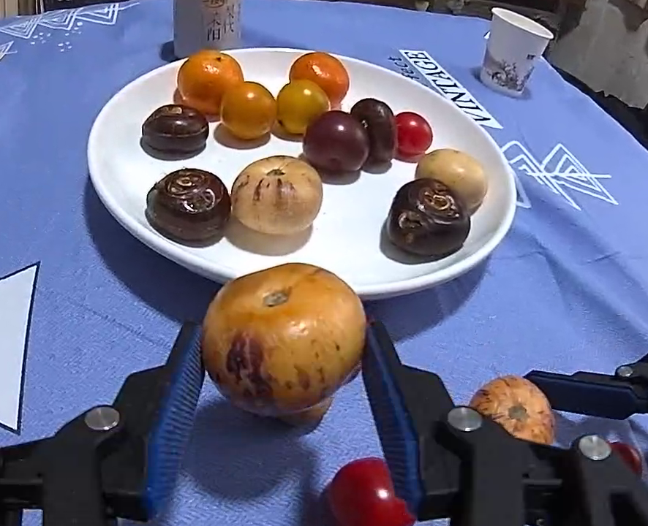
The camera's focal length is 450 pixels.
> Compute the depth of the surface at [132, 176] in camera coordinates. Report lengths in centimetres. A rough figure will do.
24 centimetres.
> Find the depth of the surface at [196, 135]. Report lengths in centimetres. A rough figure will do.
26 centimetres.
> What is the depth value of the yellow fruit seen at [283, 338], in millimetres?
103 millimetres.
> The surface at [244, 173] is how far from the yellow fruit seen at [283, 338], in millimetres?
129 millimetres.
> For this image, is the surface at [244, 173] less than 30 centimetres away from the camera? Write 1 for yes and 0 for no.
1
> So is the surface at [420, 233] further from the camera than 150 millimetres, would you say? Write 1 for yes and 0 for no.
1
